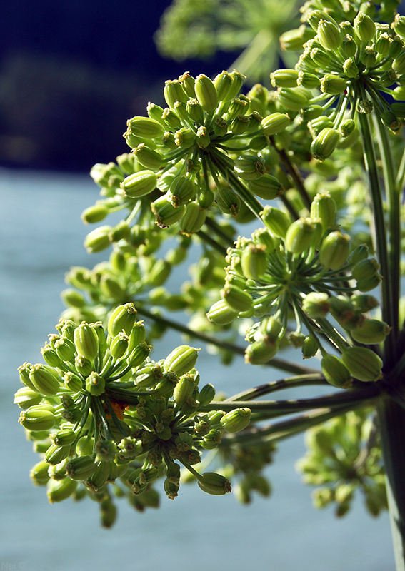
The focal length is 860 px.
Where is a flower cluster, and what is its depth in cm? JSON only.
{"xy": [118, 415], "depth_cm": 16.1}
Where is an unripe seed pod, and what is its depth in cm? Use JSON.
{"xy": [371, 332], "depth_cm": 14.5}
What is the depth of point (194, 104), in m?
0.16
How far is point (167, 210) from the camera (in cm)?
16.4
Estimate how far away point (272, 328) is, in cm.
14.6
